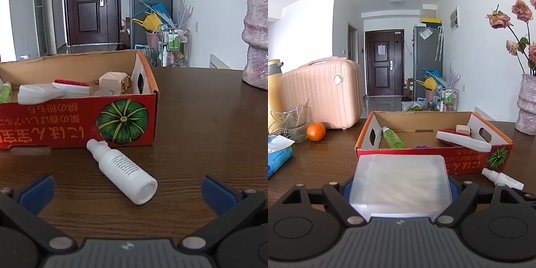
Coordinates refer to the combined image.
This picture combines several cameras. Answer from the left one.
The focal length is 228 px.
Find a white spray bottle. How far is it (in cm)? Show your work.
Pixel: (124, 167)
Edge pixels: (110, 181), (129, 158)
Span in the image = sqrt((129 - 110)**2 + (181 - 158)**2) = 30 px
True span ~ 2.8 cm
Depth = focal length * true span / span in the image = 228 * 2.8 / 30 = 21.3 cm
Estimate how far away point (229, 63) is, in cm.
112.5
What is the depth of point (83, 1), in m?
4.105
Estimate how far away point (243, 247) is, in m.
0.050
